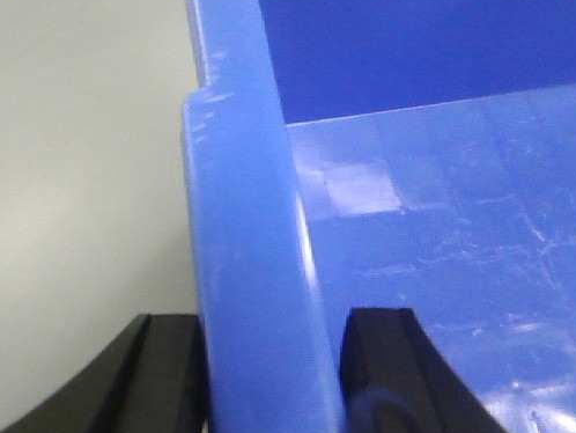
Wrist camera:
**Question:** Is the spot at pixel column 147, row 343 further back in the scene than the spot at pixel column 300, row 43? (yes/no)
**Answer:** no

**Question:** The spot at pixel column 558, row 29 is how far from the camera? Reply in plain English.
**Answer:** Close to 11.3 inches.

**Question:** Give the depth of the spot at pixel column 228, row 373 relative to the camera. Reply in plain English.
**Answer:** I'd say 3.7 inches.

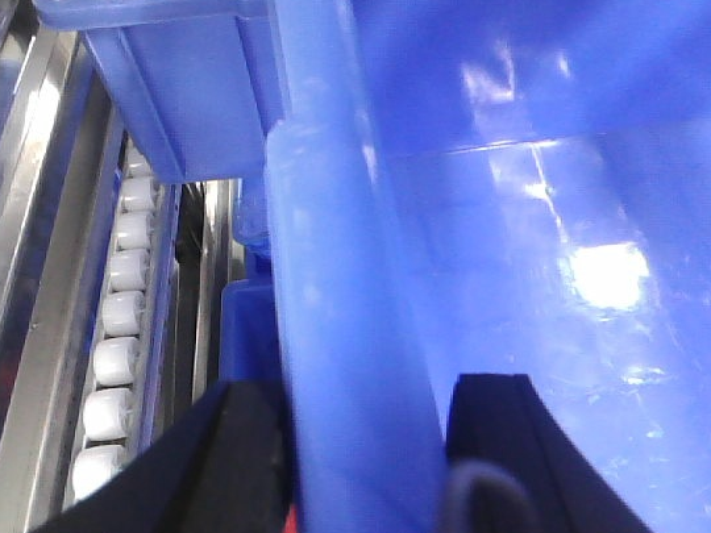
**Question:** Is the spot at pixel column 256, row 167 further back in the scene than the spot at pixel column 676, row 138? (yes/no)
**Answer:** yes

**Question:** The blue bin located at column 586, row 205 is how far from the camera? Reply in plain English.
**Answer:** Close to 12.4 inches.

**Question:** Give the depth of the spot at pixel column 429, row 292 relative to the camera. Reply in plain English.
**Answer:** I'd say 11.9 inches.

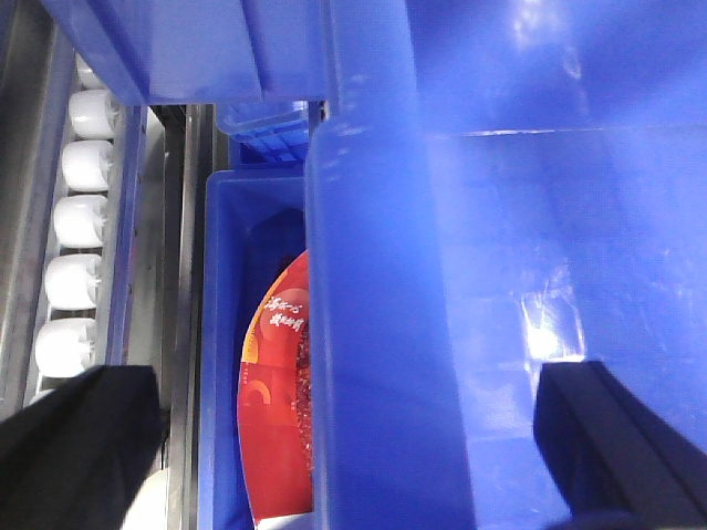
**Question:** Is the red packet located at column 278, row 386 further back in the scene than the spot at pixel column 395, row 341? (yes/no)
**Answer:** yes

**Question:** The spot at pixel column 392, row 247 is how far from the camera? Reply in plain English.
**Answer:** Close to 4.0 inches.

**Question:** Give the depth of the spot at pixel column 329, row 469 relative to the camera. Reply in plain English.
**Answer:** I'd say 3.6 inches.

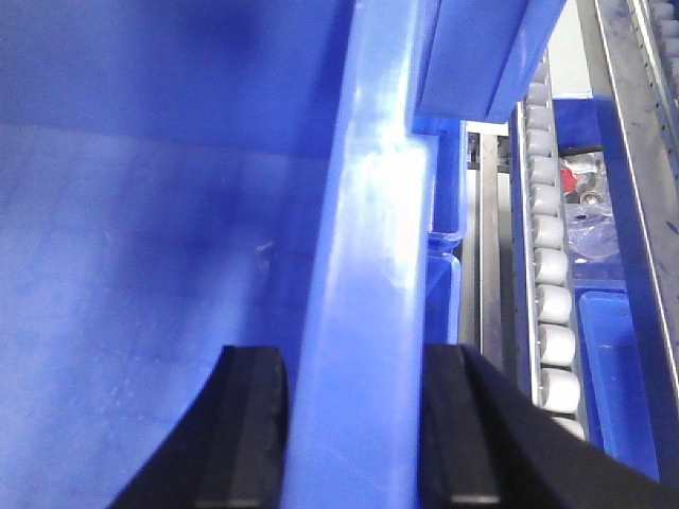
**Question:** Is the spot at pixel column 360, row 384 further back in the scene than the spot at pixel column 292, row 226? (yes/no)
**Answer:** no

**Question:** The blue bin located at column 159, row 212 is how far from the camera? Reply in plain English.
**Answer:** Close to 11.6 inches.

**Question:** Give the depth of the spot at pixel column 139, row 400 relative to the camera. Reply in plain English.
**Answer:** I'd say 10.0 inches.

